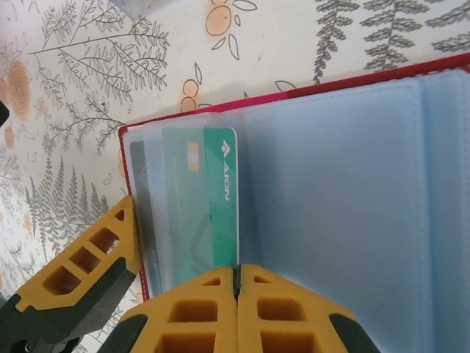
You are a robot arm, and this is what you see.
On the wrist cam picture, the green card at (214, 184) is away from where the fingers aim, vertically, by 25mm up.
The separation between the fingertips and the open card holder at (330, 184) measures 43mm.
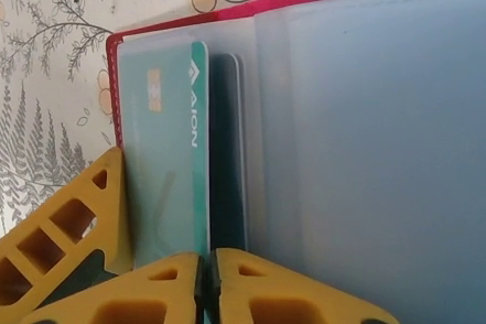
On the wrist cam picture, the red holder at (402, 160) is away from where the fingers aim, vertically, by 32mm up.
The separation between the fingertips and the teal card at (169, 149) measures 34mm.
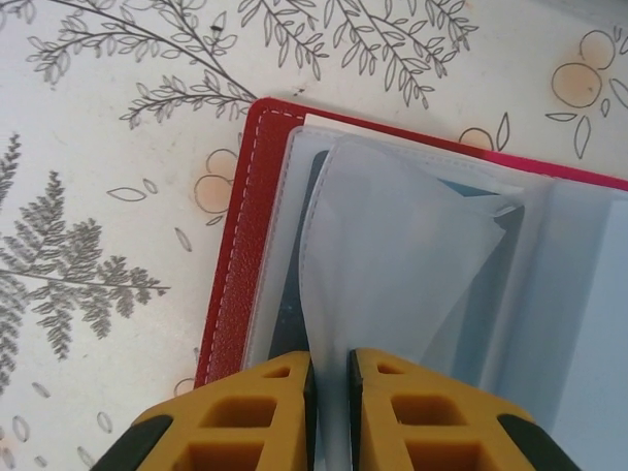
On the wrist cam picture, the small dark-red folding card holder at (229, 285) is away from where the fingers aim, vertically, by 12mm up.
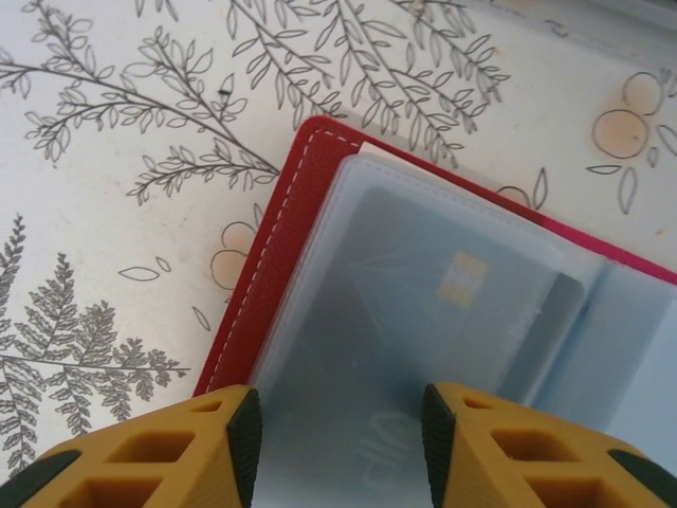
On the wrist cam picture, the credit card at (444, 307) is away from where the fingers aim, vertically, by 21mm up.
